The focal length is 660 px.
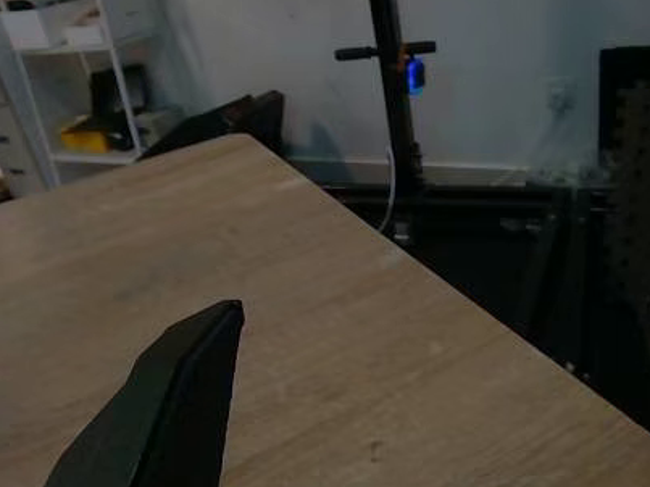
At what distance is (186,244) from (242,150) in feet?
0.713

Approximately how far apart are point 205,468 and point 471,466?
0.683 ft

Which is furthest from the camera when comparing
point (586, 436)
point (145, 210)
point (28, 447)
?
point (145, 210)

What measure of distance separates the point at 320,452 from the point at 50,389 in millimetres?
176

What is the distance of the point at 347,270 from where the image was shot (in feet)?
1.426

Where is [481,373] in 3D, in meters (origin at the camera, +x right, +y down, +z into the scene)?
(0.078, 0.064, 0.321)

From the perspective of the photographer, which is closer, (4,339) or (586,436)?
(586,436)

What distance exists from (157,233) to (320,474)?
0.316 metres

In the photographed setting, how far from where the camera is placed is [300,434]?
309 millimetres

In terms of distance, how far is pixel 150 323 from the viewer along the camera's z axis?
0.423 meters

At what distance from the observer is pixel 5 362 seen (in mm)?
418

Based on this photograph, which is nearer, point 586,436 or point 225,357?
point 225,357

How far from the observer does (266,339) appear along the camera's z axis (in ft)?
1.256

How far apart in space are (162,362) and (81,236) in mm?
523

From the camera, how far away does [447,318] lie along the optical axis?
14.45 inches

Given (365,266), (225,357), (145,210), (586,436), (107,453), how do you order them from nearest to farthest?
(107,453)
(225,357)
(586,436)
(365,266)
(145,210)

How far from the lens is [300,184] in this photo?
1.921ft

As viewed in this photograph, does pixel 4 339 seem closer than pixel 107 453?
No

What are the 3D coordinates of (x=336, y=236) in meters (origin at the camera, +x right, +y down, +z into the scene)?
(0.009, -0.005, 0.481)

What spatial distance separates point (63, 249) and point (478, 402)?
389mm

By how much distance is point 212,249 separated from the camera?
1.642ft

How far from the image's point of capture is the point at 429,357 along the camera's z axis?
1.114 feet

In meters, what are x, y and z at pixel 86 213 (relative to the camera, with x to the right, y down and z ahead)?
(-0.221, -0.028, 0.626)
